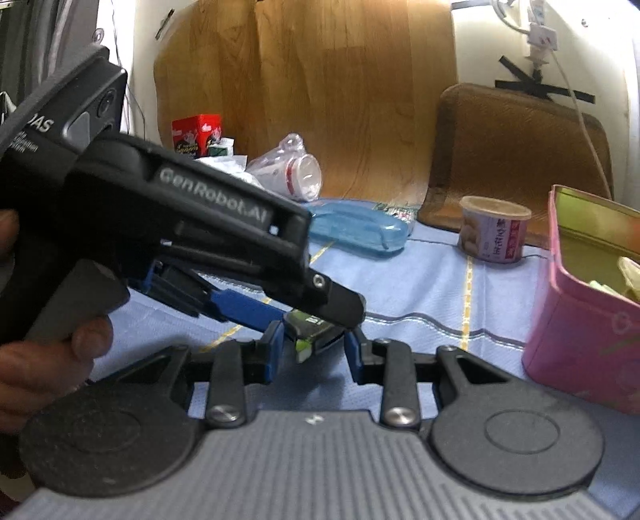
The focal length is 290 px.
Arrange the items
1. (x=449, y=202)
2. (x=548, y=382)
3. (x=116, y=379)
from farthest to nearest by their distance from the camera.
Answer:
(x=449, y=202) > (x=548, y=382) > (x=116, y=379)

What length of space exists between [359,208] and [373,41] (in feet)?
1.241

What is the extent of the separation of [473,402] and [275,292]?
0.243 ft

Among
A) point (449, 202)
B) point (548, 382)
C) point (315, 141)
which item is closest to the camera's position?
point (548, 382)

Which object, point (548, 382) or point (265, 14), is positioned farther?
point (265, 14)

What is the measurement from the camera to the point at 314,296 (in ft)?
0.371

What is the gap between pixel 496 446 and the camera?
40 millimetres

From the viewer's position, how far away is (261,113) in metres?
0.612

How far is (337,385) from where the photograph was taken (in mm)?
155

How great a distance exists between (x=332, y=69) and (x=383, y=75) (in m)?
0.103

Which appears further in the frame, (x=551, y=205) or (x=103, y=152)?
(x=551, y=205)

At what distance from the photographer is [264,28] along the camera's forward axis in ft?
1.691

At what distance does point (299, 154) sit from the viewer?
0.551 meters

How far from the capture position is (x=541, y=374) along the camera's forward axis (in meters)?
0.129

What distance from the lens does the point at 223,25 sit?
1.755 feet

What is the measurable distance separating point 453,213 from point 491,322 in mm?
278

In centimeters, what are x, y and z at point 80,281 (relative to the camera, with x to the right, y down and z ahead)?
(-8.6, 1.0, 8.6)

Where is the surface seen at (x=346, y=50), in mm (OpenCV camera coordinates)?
(67, -405, 483)

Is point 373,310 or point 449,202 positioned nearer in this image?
point 373,310

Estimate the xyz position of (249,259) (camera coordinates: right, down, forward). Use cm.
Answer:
(-2.0, 0.1, 9.5)

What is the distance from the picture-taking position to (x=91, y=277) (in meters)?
0.089

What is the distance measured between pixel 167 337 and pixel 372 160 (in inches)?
19.59

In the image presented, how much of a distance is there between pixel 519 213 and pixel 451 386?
267 mm
